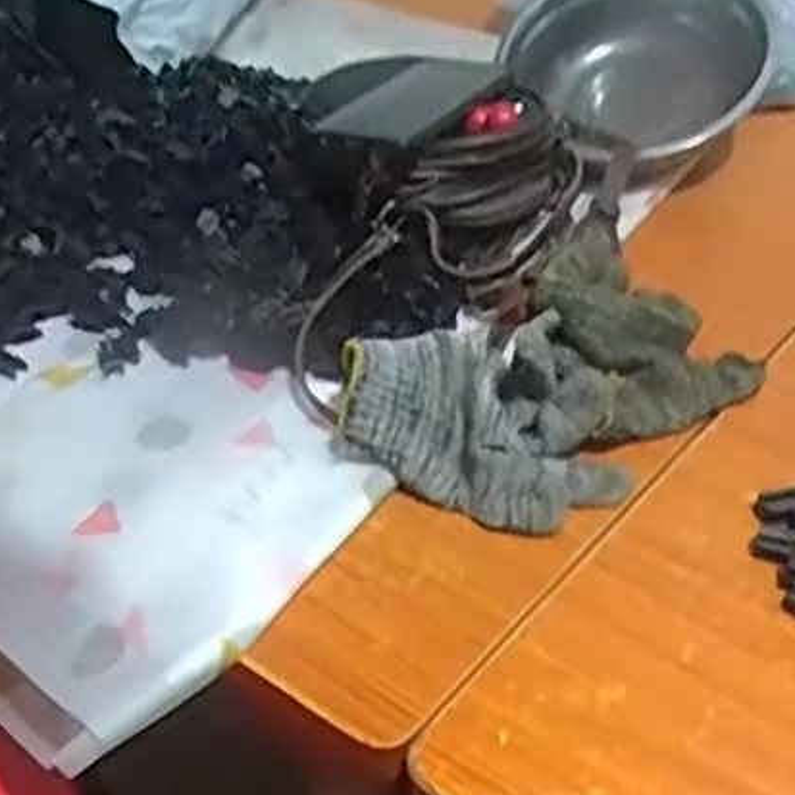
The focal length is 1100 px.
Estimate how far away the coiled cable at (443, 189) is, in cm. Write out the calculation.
Endpoints: (544, 103), (325, 423)
Actual span ≈ 24.1 cm
Span in pixels = sqrt((544 - 325)^2 + (423 - 103)^2) = 388 px
Distance = focal length * actual span / span in pixels = 1100 * 24.1 / 388 = 68.3 cm
